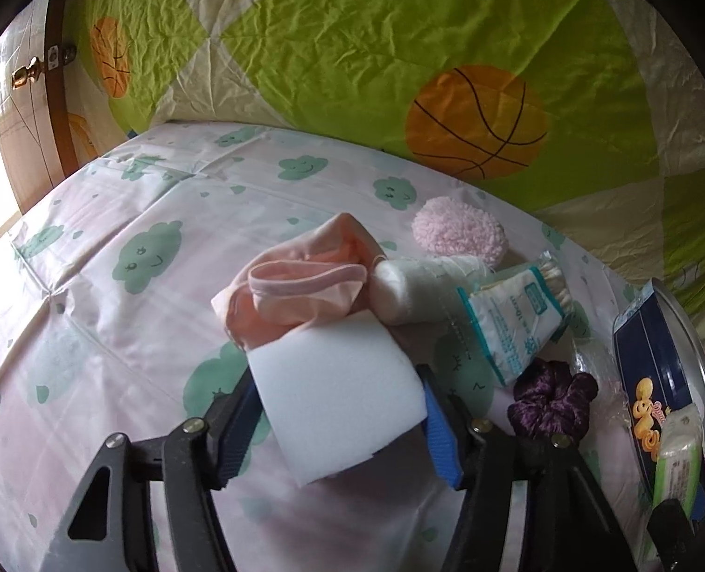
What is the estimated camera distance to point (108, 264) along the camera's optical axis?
0.465 ft

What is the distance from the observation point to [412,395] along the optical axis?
0.10m

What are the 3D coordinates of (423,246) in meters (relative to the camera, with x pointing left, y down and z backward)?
(-0.052, -0.029, -0.203)

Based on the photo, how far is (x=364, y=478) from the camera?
99 millimetres

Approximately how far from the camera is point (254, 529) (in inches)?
2.98

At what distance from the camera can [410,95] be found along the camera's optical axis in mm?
236

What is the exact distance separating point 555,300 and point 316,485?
0.16 m

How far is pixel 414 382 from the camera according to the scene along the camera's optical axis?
10.1 cm

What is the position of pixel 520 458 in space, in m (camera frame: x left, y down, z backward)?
(-0.051, 0.051, -0.063)

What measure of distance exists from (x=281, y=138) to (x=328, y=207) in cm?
16.2

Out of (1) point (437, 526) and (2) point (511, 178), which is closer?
(1) point (437, 526)

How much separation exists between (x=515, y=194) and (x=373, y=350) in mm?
300

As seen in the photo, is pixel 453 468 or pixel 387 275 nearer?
pixel 453 468

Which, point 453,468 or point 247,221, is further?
point 247,221

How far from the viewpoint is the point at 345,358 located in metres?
0.10

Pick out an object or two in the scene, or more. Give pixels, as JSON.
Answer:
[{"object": "bed", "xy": [90, 268]}]

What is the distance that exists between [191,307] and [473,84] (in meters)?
0.30

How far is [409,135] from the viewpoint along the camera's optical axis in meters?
0.28
